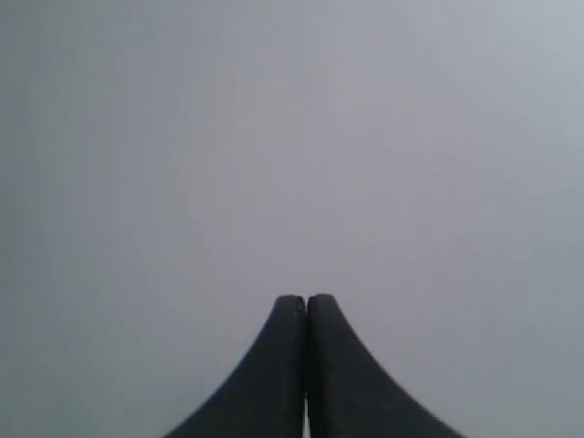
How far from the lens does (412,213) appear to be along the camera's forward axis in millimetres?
403

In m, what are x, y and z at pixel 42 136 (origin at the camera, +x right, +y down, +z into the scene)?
(-0.211, -0.070, 0.427)

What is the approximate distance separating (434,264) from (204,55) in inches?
10.05

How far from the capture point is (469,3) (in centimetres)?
39.7

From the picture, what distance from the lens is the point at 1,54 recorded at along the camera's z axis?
1.408ft

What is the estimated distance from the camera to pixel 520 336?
0.398 metres

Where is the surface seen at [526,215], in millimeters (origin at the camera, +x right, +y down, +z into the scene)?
(186, -3, 396)

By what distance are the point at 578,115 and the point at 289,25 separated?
0.792 ft

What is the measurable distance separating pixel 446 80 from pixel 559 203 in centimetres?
13.1

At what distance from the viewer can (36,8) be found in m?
0.426

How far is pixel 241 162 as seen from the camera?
0.414 meters

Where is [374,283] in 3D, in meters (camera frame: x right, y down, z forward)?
(0.066, 0.051, 0.406)

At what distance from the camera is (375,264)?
1.331 feet

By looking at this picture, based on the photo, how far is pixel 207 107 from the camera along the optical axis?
41.6 centimetres

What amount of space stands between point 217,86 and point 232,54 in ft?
0.097

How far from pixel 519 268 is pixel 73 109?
0.388 meters

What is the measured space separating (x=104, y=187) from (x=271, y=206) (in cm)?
14.2

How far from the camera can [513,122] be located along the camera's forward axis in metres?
0.395
